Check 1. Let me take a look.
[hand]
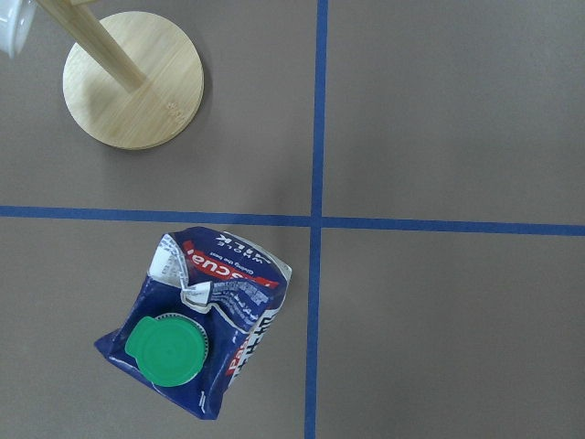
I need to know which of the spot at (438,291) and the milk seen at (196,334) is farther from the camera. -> spot at (438,291)
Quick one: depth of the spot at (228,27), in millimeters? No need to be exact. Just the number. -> 400
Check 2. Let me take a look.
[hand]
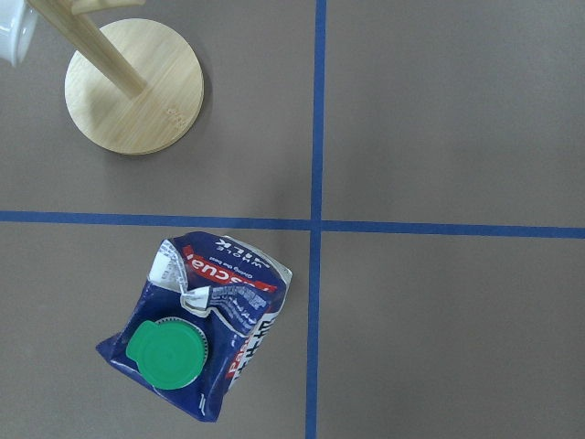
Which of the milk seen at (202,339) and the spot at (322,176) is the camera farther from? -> spot at (322,176)
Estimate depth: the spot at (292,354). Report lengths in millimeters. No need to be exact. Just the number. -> 389
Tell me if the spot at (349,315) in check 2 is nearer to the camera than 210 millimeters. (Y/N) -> N
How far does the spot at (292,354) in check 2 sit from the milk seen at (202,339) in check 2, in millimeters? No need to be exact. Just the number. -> 202
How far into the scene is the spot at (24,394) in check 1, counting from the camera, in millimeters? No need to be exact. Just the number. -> 384
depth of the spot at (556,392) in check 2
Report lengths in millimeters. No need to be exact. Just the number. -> 387
